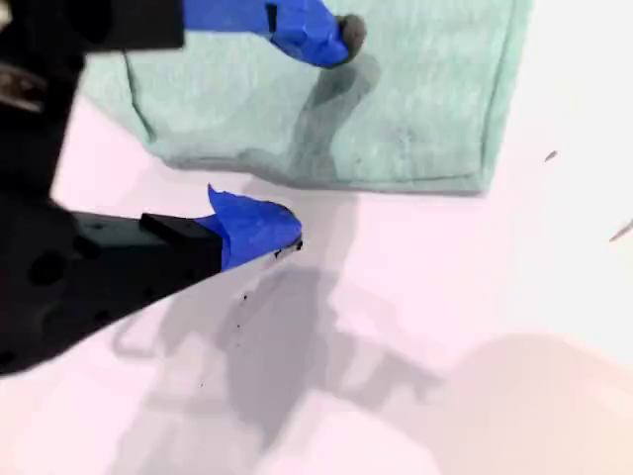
Q1. Could you tell me how far apart the spot at column 536, row 344 and the spot at column 527, row 137 really are?
1: 0.08 meters
2: 0.04 meters
3: 0.14 meters
4: 0.03 meters
A1. 1

Q2. Give the depth of the spot at column 539, row 38 relative to the camera.
1: 0.11 meters
2: 0.15 meters
A2. 2

Q3. Measure the straight-line distance from the spot at column 532, row 104 to the spot at column 456, row 243.
1: 0.11 meters
2: 0.06 meters
A3. 2

Q4. Estimate the distance from the camera to the spot at column 527, row 137.
1: 0.25 meters
2: 0.15 meters
3: 0.05 meters
4: 0.09 meters
A4. 2

Q5. Now find how far the spot at column 580, row 138 is from the spot at column 539, row 38.
1: 0.05 meters
2: 0.08 meters
A5. 1

Q6. Tell me the distance from the viewpoint to the spot at column 580, row 138.
1: 0.07 meters
2: 0.14 meters
3: 0.31 meters
A6. 2

